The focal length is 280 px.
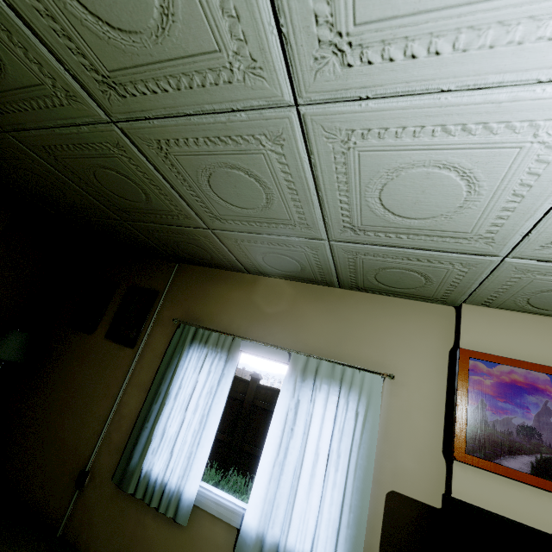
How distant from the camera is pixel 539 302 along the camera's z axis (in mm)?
1889

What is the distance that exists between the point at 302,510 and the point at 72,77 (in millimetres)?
2958

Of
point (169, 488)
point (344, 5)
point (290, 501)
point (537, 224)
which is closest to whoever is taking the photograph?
point (344, 5)

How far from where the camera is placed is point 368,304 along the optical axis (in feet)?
8.43

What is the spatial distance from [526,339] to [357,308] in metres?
1.22

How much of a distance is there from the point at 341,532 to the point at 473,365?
4.92ft

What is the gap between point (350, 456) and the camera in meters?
2.09

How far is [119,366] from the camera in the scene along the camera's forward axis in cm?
309

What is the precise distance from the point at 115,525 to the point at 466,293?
11.6ft

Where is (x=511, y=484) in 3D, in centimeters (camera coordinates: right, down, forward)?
(149, 132, 175)

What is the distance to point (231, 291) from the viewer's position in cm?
306

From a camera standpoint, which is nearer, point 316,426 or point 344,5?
point 344,5

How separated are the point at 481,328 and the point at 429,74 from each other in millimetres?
1995

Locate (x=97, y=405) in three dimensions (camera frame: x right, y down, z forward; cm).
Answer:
(-192, 139, 296)

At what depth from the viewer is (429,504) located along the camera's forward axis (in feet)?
6.22

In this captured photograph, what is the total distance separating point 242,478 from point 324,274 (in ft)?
21.1

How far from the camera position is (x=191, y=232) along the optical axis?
2.46 m

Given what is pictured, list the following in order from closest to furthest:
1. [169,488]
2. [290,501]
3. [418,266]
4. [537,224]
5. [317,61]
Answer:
[317,61]
[537,224]
[418,266]
[290,501]
[169,488]

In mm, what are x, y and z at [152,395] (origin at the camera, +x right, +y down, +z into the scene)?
(-1244, 1200, 2773)

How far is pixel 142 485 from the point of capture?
8.02 feet

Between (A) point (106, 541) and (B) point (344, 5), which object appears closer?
(B) point (344, 5)

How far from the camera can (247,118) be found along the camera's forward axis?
117 centimetres

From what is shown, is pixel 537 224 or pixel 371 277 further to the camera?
pixel 371 277
